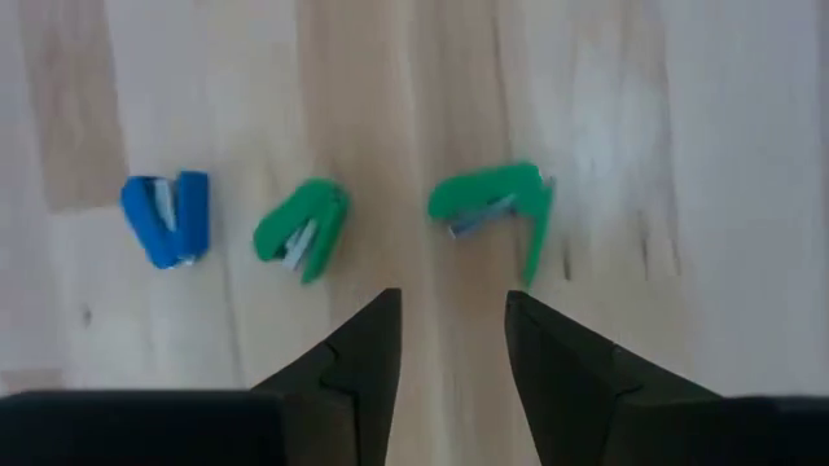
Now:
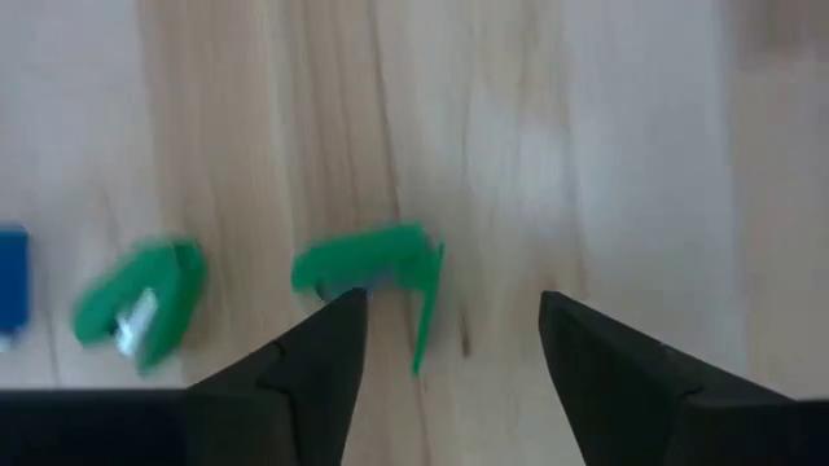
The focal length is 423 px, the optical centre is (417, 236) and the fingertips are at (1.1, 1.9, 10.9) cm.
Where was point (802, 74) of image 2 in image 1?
out of view
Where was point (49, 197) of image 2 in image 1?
[223, 148]
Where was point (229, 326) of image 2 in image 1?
[366, 251]
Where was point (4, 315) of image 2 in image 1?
[191, 237]
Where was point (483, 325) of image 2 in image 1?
[583, 253]
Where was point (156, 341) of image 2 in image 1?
[317, 258]
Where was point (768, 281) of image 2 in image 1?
out of view
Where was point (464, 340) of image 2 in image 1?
[566, 265]
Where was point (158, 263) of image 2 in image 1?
[319, 200]
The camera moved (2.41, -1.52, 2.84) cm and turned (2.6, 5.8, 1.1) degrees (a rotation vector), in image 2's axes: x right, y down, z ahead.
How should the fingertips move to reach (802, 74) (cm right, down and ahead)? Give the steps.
In image 1: out of view, so can't triangulate
Depth by eye ≈ 11.7 cm
Right of the camera = (x − centre x) × depth / focal length = (802 − 417) × 11.7 / 423 = 10.6 cm
Down from the camera = (y − centre y) × depth / focal length = (74 − 236) × 11.7 / 423 = -4.5 cm
From the fingertips = (right, down, depth) − fingertips = (10.6, -4.5, 11.7) − (1.1, 1.9, 10.9) = (9.5, -6.4, 0.8) cm
Is that point where the fingertips would close? no
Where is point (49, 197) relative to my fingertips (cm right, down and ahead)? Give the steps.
In image 1: (223, 148)
Lens distortion: small
With the camera's turn undone = (223, 148) rotated by (-2.6, -5.8, -1.1) degrees = (169, 168)
Disparity in x = 169 − 49 = 120 px
Pixels from centre = 169 − 417 = -248 px
Depth = (focal length × move right − pixels from centre × move ahead) / disparity = (423 × 2.41 − (-248) × 2.84) / 120 = (1019.43 − (-704.32)) / 120 = 1723.75 / 120 = 14.4 cm
Right of the camera ≈ -12.7 cm
Down from the camera ≈ -1.3 cm
From the fingertips = (right, down, depth) − fingertips = (-12.7, -1.3, 14.4) − (1.1, 1.9, 10.9) = (-13.8, -3.2, 3.5) cm
Is that point where the fingertips would close? no
